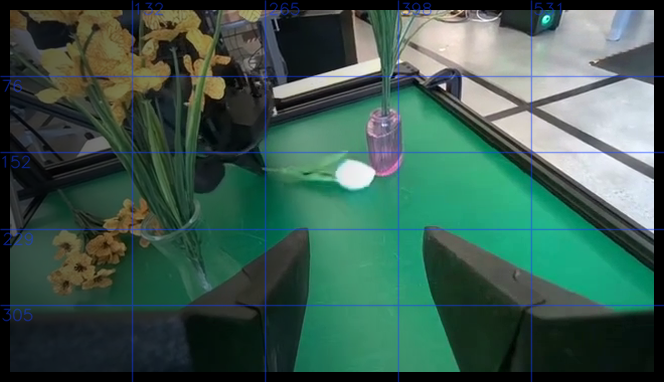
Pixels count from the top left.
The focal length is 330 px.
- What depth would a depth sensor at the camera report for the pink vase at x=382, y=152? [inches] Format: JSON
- {"result_in": 17.3}
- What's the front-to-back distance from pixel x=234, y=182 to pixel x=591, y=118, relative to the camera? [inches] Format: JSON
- {"result_in": 52.4}
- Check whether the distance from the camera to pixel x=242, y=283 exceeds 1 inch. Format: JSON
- {"result": true}
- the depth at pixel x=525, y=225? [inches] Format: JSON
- {"result_in": 14.1}
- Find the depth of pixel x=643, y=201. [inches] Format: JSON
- {"result_in": 54.0}
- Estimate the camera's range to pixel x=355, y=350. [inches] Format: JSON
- {"result_in": 11.4}
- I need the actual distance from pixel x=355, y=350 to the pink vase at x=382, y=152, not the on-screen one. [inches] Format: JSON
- {"result_in": 9.8}
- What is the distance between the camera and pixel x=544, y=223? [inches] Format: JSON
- {"result_in": 14.0}
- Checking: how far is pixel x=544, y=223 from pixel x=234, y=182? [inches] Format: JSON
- {"result_in": 16.6}
